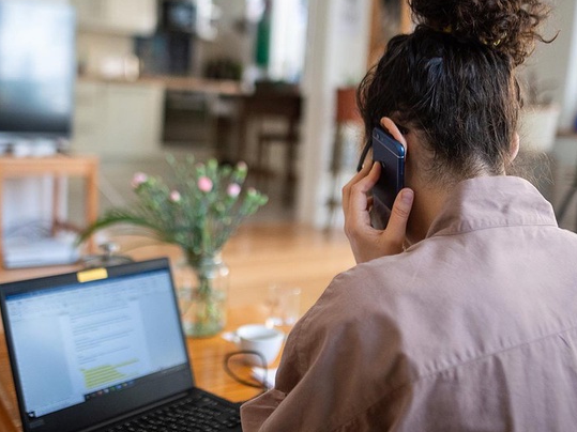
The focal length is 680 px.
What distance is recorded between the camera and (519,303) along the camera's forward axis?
2.01 ft

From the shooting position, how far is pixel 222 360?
138 centimetres

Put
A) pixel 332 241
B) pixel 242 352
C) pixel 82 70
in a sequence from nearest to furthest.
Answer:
1. pixel 242 352
2. pixel 332 241
3. pixel 82 70

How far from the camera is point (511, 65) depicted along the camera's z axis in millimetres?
801

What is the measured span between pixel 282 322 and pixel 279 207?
142 inches

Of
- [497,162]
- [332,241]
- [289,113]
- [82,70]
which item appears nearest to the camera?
[497,162]

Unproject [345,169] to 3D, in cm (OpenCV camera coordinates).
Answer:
(37, -31, 455)

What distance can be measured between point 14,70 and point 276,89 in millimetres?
2978

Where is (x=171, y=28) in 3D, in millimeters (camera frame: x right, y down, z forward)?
(-1206, -1939, 7050)

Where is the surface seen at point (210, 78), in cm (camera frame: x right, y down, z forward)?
(-86, -151, 750)

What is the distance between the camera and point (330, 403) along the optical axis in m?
0.61

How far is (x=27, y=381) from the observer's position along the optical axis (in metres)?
0.95

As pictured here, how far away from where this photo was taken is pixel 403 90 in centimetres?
77

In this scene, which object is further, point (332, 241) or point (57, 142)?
point (332, 241)

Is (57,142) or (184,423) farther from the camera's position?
(57,142)

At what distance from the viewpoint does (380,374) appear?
0.57 metres

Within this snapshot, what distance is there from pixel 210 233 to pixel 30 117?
224 centimetres

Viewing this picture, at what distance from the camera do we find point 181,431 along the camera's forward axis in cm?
100

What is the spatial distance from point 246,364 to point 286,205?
13.1ft

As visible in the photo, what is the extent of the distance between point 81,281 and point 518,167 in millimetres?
663

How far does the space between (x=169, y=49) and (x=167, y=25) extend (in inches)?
16.2

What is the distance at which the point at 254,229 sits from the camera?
4.31m

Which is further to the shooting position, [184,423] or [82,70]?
[82,70]
